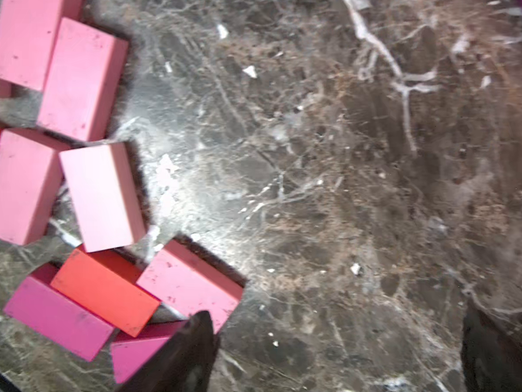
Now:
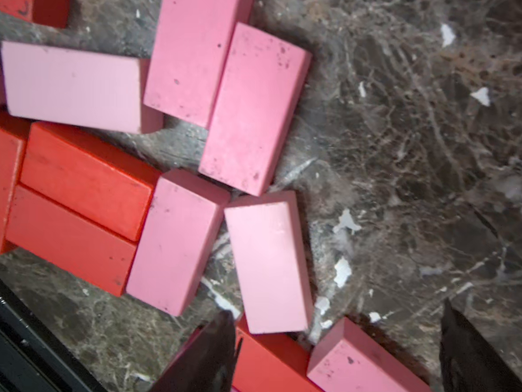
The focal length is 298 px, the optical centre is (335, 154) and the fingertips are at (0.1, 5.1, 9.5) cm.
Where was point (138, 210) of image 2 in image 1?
out of view
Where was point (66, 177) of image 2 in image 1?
out of view
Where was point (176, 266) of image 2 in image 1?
[19, 202]
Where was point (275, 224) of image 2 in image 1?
[101, 161]
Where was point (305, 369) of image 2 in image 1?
[136, 278]
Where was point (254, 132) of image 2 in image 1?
[80, 93]
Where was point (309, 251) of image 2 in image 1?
[140, 189]
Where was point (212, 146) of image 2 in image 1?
[47, 104]
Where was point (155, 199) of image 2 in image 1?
out of view
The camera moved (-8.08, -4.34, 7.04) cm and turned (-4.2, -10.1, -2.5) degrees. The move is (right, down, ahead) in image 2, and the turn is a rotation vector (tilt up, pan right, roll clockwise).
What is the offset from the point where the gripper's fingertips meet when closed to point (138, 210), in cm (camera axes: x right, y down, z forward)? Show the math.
Match in image 1: out of view, so can't triangulate
Depth ≈ 13.4 cm
Right of the camera ≈ -8.9 cm
Down from the camera ≈ 2.3 cm
From the fingertips = (right, down, depth) - fingertips = (-8.9, 2.3, 13.4) - (0.1, 5.1, 9.5) = (-9.0, -2.8, 3.9) cm
Between the fingers? no
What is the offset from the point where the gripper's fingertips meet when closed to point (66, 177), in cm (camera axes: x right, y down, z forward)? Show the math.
Match in image 1: out of view, so can't triangulate
Depth ≈ 13.3 cm
Right of the camera = (x - centre x) · depth / focal length = (66 - 335) · 13.3 / 298 = -12.0 cm
Down from the camera = (y - centre y) · depth / focal length = (177 - 154) · 13.3 / 298 = 1.0 cm
From the fingertips = (right, down, depth) - fingertips = (-12.0, 1.0, 13.3) - (0.1, 5.1, 9.5) = (-12.1, -4.1, 3.8) cm
Between the fingers? no
